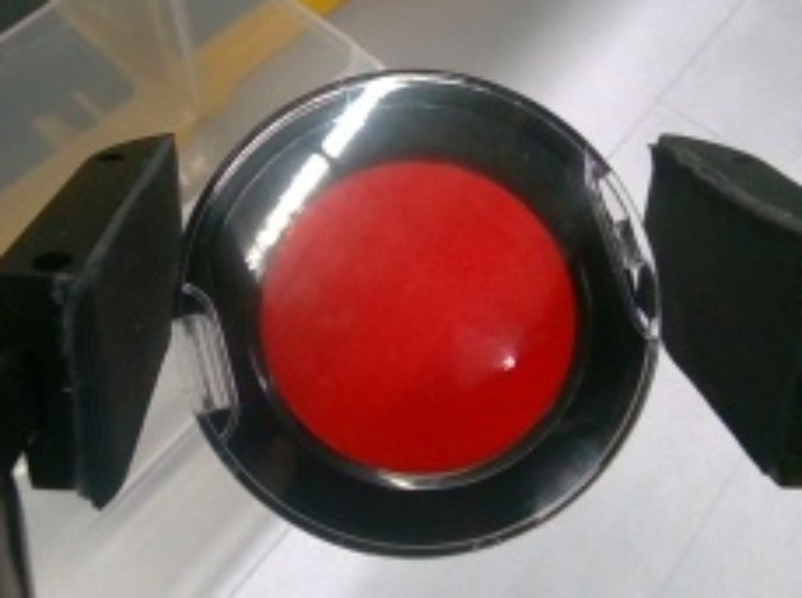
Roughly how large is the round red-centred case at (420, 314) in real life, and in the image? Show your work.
Real size: about 5.5 cm
Edges: (420, 75), (420, 554)
Size in the image = 554 - 75 = 479 px
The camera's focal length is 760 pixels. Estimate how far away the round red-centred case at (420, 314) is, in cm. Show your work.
Depth = focal length * real size / size in the image = 760 * 5.5 / 479 = 8.7 cm
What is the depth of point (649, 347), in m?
0.087
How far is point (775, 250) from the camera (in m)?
0.080
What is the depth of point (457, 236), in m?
0.090
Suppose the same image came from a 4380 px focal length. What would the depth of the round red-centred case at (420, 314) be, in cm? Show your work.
Depth = focal length * real size / size in the image = 4380 * 5.5 / 479 = 50.3 cm
